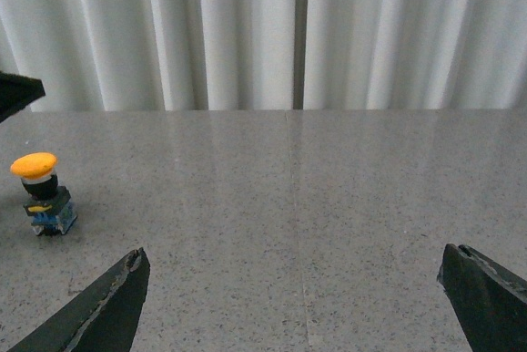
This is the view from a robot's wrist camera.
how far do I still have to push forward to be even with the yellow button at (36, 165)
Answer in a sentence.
The yellow button at (36, 165) lies ahead of the gripper tips, along the gripper axis, by 0.215m.

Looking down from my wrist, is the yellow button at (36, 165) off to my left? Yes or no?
Yes

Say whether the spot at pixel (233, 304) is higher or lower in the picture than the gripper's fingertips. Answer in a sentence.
In the picture, the spot at pixel (233, 304) appears lower than the gripper's fingertips.

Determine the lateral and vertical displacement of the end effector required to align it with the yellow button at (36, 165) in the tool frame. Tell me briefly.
It's 0.209m left and 0.087m down.

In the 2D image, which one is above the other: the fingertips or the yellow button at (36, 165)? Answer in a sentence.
The yellow button at (36, 165) appears above the fingertips in the 2D image.

